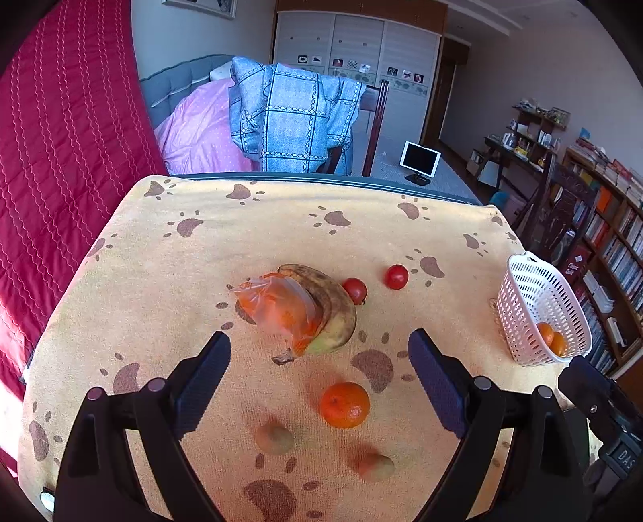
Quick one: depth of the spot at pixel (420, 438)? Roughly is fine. 0.17m
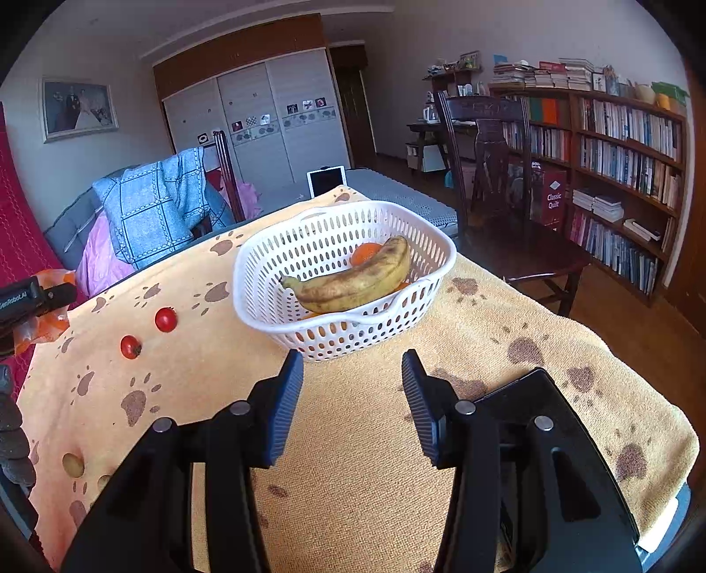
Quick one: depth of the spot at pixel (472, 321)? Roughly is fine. 0.21m
